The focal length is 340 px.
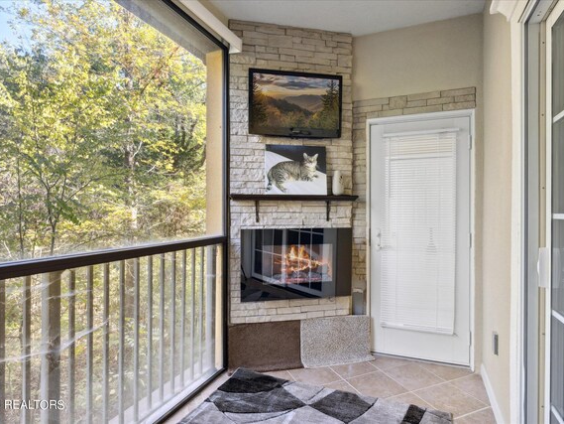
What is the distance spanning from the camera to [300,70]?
9.04ft

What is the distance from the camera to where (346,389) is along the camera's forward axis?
7.57ft

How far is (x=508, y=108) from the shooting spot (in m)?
1.69

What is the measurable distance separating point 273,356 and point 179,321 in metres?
0.82

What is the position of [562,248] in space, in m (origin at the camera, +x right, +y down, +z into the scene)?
(1.05, 0.14, 1.23)

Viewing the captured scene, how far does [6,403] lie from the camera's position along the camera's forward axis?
1336 mm

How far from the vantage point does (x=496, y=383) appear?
2.01 metres

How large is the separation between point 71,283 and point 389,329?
2.36 metres

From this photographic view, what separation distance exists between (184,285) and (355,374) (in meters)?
1.43

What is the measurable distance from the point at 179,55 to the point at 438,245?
240 cm

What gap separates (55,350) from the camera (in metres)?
1.49

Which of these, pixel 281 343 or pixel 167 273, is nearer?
pixel 167 273

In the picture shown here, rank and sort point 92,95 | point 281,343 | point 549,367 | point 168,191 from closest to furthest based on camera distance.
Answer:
point 549,367 → point 92,95 → point 168,191 → point 281,343

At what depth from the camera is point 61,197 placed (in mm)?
1509

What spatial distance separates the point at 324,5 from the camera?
2.48 metres

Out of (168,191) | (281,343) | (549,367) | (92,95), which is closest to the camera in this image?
(549,367)

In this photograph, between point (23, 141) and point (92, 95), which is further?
point (92, 95)

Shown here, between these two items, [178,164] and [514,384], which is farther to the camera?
[178,164]

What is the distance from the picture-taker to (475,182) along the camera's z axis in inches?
101

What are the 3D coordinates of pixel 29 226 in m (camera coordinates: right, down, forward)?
(-1.02, 0.06, 1.40)

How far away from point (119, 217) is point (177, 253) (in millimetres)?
566

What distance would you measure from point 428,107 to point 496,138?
0.75m

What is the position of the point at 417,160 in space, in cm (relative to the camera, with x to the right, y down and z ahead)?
(111, -42, 272)
